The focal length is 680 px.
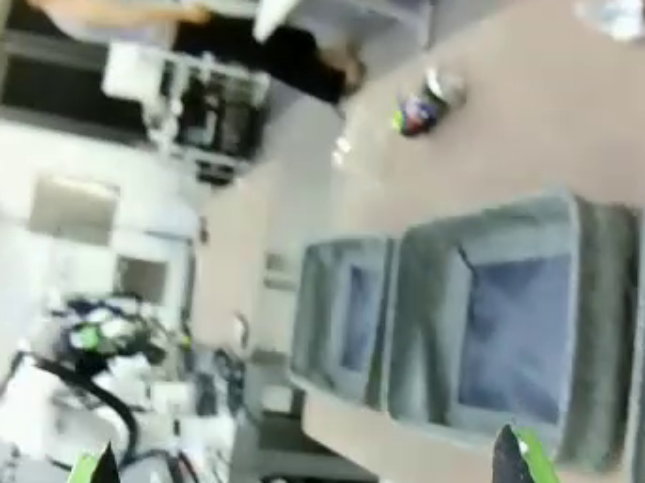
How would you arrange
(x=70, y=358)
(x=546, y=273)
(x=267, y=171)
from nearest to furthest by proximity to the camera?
(x=546, y=273)
(x=70, y=358)
(x=267, y=171)

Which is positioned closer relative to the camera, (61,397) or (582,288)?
(582,288)

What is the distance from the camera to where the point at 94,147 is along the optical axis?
5.392 m

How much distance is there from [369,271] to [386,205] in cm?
10.1

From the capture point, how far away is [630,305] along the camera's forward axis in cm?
51.6

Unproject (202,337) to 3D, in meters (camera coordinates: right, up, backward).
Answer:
(-0.437, -0.349, -2.476)

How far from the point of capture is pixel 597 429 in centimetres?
49.8

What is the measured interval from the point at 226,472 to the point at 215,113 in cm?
301.6

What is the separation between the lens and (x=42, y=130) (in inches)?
208.67

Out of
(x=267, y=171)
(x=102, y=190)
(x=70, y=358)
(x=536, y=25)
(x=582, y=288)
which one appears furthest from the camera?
(x=102, y=190)

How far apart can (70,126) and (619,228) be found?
542.5 centimetres

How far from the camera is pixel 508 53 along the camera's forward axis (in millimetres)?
775

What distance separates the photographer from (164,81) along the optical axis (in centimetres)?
443.2

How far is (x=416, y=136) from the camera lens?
0.938 metres

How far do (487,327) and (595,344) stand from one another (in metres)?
0.218

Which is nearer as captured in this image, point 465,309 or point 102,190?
point 465,309

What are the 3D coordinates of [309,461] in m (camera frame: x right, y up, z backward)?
(-0.035, -0.682, -2.074)

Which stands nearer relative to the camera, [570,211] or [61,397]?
[570,211]

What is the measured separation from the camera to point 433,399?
2.445ft

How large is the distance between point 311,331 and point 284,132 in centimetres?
347.9

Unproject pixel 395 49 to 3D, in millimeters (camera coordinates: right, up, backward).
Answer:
(372, 953, -3345)

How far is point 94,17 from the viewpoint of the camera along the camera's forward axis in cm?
288.2

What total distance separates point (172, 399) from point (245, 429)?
55.9 centimetres
